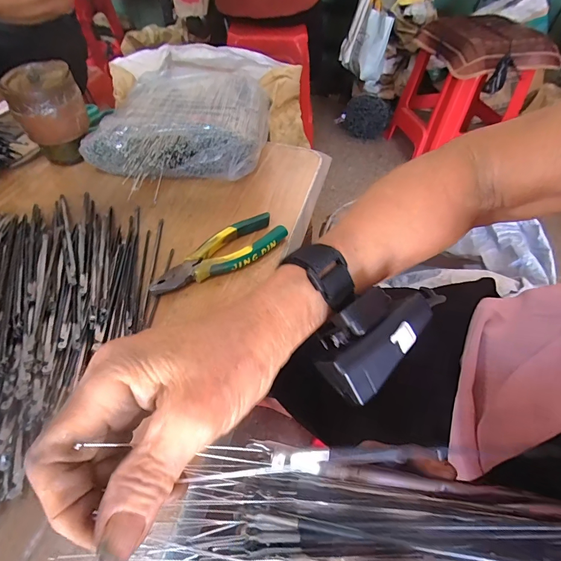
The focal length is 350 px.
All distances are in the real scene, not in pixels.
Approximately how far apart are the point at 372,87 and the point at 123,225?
1.950 m

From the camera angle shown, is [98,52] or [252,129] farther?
[98,52]

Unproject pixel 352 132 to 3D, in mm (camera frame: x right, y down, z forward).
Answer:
(355, -732, 1707)

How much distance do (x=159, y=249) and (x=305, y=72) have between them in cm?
136.5

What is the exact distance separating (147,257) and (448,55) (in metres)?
1.437

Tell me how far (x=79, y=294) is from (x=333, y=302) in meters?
0.253

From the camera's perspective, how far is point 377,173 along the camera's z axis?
1.602m

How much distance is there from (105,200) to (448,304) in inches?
16.76

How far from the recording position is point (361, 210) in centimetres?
22.7

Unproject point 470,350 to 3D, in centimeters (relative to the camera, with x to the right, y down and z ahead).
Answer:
(17.6, 6.4, 33.2)

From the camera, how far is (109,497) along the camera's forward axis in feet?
0.447

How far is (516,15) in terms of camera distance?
152.6 cm

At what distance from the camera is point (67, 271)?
33.7 centimetres

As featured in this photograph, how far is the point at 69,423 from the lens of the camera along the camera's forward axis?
13.6cm

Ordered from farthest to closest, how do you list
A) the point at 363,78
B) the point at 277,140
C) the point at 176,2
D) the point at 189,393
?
the point at 176,2
the point at 363,78
the point at 277,140
the point at 189,393

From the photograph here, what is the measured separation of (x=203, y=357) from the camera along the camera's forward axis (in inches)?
5.92

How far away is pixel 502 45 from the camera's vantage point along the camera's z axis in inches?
49.21

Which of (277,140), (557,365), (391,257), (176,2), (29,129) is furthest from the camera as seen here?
(176,2)

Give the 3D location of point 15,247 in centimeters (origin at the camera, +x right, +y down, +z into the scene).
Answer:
(-27.2, -3.4, 34.9)

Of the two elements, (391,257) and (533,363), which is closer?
(391,257)

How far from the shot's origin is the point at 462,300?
14.85 inches

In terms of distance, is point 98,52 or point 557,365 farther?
point 98,52

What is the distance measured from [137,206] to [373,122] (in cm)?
154.8
